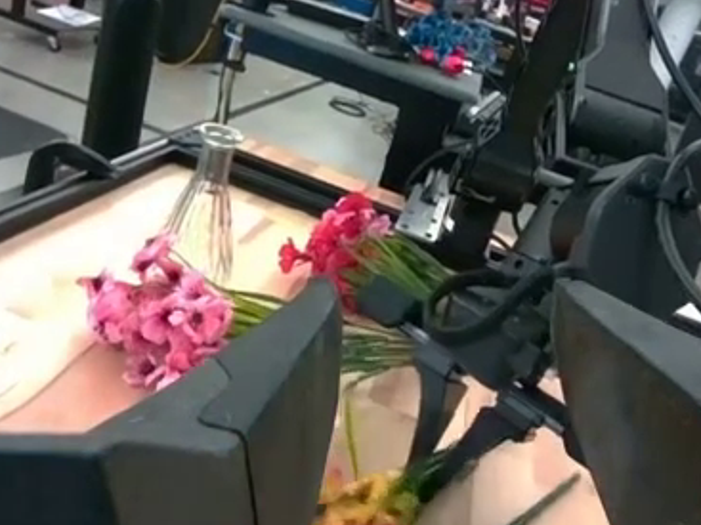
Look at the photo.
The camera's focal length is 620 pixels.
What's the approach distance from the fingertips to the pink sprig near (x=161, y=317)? 24.7 cm
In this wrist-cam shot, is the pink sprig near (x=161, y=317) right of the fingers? No
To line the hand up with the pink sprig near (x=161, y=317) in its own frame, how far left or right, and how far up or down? Left: 15.9 cm; down: 15.1 cm
